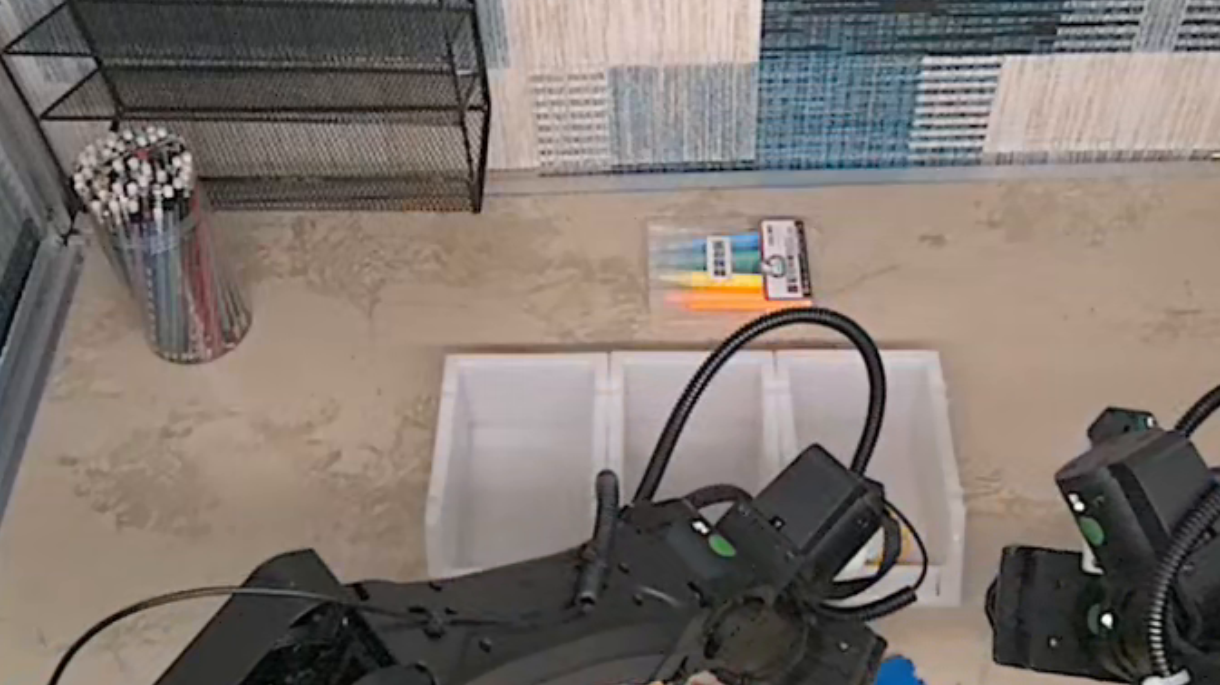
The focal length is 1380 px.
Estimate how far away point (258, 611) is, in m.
0.510
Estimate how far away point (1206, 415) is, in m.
0.731
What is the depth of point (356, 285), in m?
1.163
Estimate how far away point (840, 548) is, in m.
0.733
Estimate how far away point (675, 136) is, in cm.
123.1
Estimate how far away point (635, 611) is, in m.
0.604
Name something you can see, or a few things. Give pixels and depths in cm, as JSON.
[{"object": "pencil cup with pencils", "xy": [140, 178], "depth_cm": 97.6}]
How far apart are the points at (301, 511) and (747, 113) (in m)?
0.513
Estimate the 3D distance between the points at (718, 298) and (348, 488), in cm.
33.0
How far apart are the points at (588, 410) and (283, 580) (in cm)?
47.4
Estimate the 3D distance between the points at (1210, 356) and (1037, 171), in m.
0.247
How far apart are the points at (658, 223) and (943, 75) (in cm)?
27.8
